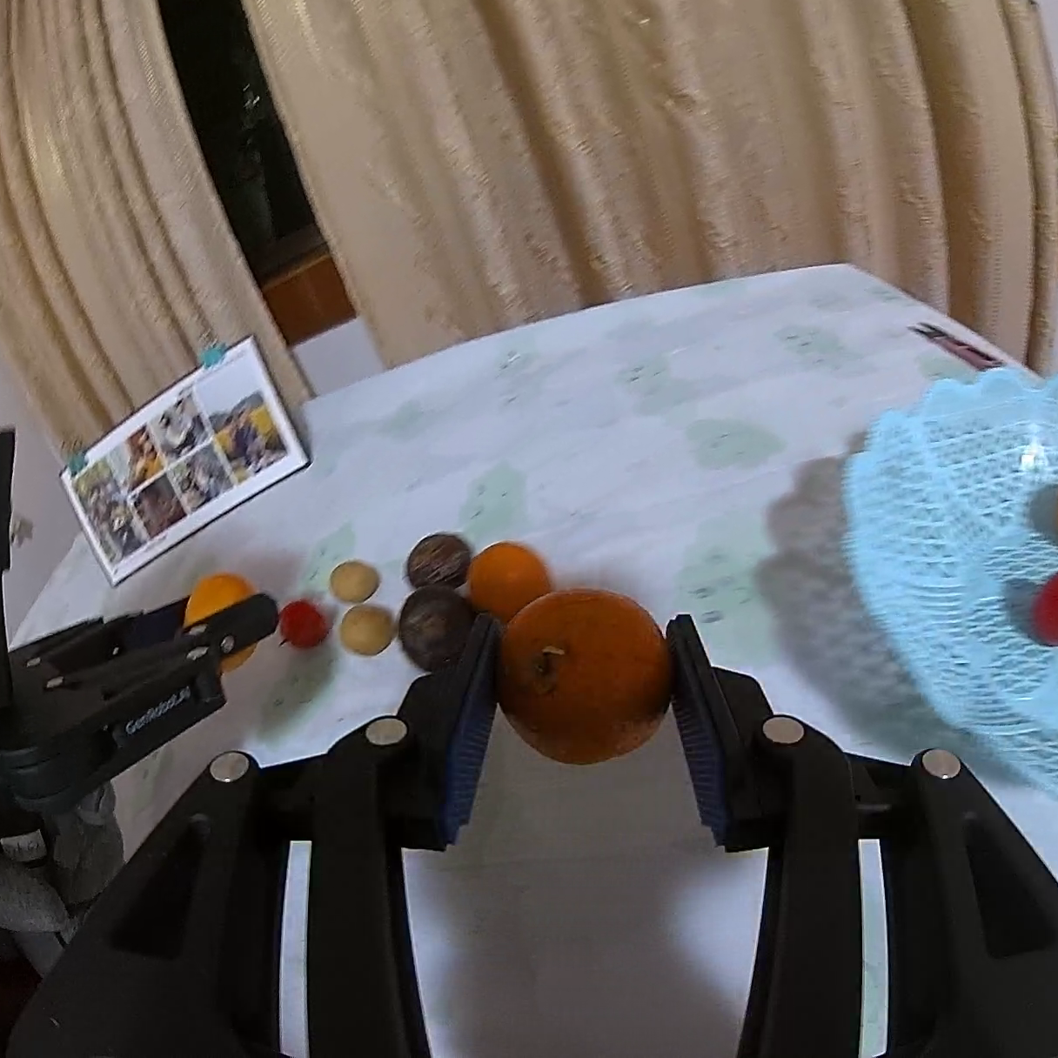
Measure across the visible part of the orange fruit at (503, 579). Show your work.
Real size ~ 3.6 cm
Endpoints: (472, 603), (537, 555)
Apparent size = sqrt((537 - 472)**2 + (603 - 555)**2) = 81 px
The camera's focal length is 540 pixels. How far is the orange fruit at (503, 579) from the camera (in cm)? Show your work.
Depth = focal length * real size / apparent size = 540 * 3.6 / 81 = 24.0 cm
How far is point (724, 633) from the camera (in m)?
0.207
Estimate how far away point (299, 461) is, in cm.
46.8
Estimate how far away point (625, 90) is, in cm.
57.4
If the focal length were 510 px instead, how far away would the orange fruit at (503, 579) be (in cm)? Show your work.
Depth = focal length * real size / apparent size = 510 * 3.6 / 81 = 22.7 cm
